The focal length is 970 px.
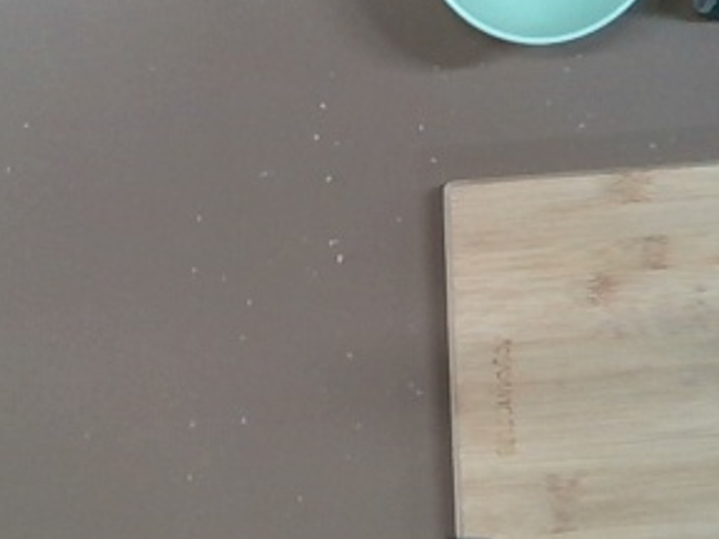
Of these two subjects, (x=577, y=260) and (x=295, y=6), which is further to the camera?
(x=577, y=260)

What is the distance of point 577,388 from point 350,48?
0.225 meters

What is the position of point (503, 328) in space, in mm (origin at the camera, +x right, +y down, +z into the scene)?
(77, 31, 546)

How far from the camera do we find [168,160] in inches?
20.36

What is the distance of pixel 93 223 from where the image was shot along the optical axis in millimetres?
520

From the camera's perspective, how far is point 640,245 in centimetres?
54.3

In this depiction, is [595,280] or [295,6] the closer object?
[295,6]

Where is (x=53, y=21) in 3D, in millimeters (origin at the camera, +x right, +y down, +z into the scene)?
(-163, -132, 493)

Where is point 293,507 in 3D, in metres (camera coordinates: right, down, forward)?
(-0.040, 0.139, 0.572)

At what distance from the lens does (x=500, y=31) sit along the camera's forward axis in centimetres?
47.7

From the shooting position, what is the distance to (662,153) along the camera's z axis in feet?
1.790

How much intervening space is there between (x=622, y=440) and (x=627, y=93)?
19.3 cm

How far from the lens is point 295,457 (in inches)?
22.24

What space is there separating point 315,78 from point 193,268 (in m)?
0.124

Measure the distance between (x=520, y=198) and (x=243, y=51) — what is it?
168 mm

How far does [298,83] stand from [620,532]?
0.314 metres

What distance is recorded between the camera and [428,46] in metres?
0.519

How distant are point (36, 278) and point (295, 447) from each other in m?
0.177

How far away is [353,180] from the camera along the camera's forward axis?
53.1 centimetres

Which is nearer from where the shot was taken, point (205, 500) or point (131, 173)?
point (131, 173)

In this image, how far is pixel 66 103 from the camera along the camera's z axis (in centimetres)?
50.3
